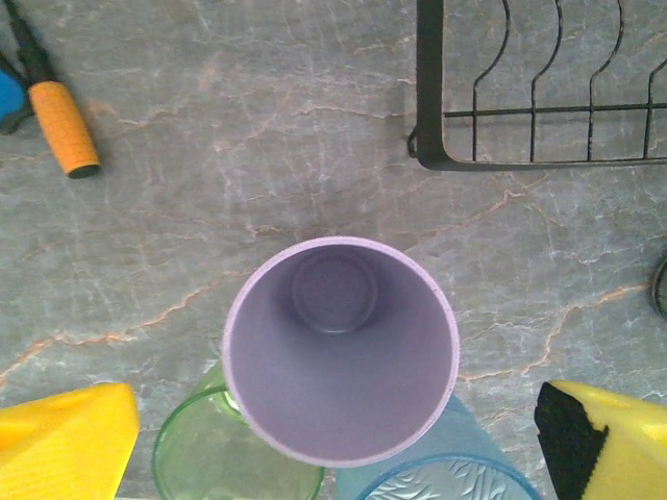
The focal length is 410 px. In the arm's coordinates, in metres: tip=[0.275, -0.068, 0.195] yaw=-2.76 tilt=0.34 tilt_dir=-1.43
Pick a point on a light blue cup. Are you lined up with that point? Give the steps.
Light blue cup: at (456, 458)
Where the gripper would land: (313, 270)
Error right in the image ≈ 0.048 m
Error up in the image ≈ -0.049 m
Image right, in the arm's axes = (cos(yaw), sin(yaw)) = (cos(-2.76), sin(-2.76)) = (-0.928, -0.372)
Image up, in the arm's axes = (-sin(yaw), cos(yaw)) = (0.372, -0.928)
Move = error right × image right + error up × image up = 0.048 × (-0.928, -0.372) + (-0.049) × (0.372, -0.928) = (-0.063, 0.028) m
Target = tip + move = (0.275, -0.068) + (-0.063, 0.028) = (0.212, -0.040) m
Distance to move = √((-0.063)² + 0.028²) = 0.069 m
Lined up (within 0.02 m)? 0.069 ≥ 0.02, so no
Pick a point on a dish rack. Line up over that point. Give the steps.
Dish rack: at (431, 46)
Where the gripper would land: (313, 270)
Error right in the image ≈ 0.060 m
Error up in the image ≈ 0.122 m
Image right, in the arm's axes = (cos(yaw), sin(yaw)) = (cos(-2.76), sin(-2.76)) = (-0.928, -0.372)
Image up, in the arm's axes = (-sin(yaw), cos(yaw)) = (0.372, -0.928)
Move = error right × image right + error up × image up = 0.060 × (-0.928, -0.372) + 0.122 × (0.372, -0.928) = (-0.010, -0.136) m
Target = tip + move = (0.275, -0.068) + (-0.010, -0.136) = (0.265, -0.204) m
Distance to move = √((-0.010)² + (-0.136)²) = 0.136 m
Lined up to begin with (within 0.02 m)? 0.136 ≥ 0.02, so no
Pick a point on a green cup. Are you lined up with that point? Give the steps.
Green cup: at (210, 457)
Where the gripper would land: (313, 270)
Error right in the image ≈ -0.058 m
Error up in the image ≈ -0.086 m
Image right, in the arm's axes = (cos(yaw), sin(yaw)) = (cos(-2.76), sin(-2.76)) = (-0.928, -0.372)
Image up, in the arm's axes = (-sin(yaw), cos(yaw)) = (0.372, -0.928)
Move = error right × image right + error up × image up = -0.058 × (-0.928, -0.372) + (-0.086) × (0.372, -0.928) = (0.022, 0.101) m
Target = tip + move = (0.275, -0.068) + (0.022, 0.101) = (0.297, 0.033) m
Distance to move = √(0.022² + 0.101²) = 0.103 m
Lined up (within 0.02 m)? 0.103 ≥ 0.02, so no
